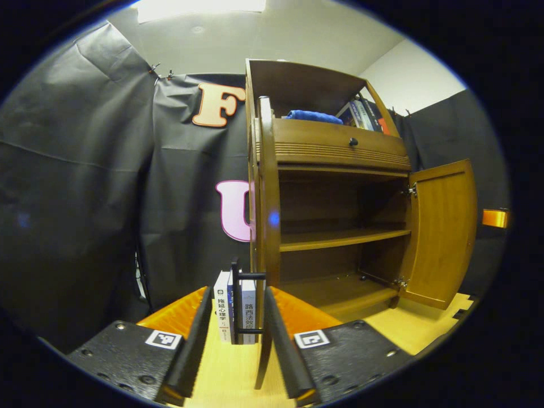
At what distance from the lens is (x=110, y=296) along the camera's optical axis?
299 mm

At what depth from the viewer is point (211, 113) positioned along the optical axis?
72.7cm

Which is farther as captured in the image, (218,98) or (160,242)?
(218,98)

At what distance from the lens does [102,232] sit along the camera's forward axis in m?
0.296

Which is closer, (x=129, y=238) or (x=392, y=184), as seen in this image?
(x=129, y=238)

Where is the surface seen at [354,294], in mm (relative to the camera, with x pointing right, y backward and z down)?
(349, -586, 396)

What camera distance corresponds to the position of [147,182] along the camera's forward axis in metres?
0.502

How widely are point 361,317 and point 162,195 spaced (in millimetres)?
865

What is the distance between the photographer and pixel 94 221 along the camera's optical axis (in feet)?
0.879

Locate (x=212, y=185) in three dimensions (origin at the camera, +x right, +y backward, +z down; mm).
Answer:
(-244, -711, -90)

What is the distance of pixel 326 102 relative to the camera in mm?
779

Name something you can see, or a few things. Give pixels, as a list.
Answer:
- worktop (228, 368)
- black door handle (239, 308)

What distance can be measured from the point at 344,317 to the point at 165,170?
858mm

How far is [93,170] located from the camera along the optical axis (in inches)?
10.44

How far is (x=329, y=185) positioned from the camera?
78.2 cm

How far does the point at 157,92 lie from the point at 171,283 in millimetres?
997

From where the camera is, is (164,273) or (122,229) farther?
(164,273)

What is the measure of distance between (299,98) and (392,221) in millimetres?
751
